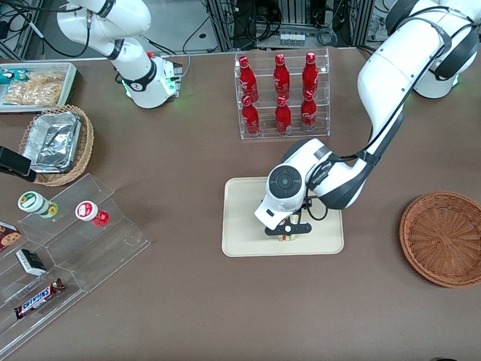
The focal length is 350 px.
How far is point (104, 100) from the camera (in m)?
1.33
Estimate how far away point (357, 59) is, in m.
1.35
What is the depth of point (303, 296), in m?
1.03
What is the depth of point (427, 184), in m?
1.14
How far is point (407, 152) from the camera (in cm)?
118.9
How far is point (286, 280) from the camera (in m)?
1.05
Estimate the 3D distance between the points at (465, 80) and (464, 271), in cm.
69.6
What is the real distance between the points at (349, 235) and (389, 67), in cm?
55.4
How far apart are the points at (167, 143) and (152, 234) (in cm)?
33.5
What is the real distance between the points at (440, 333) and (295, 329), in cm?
40.1
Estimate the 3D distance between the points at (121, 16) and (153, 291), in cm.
77.8
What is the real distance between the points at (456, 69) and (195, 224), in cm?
84.0
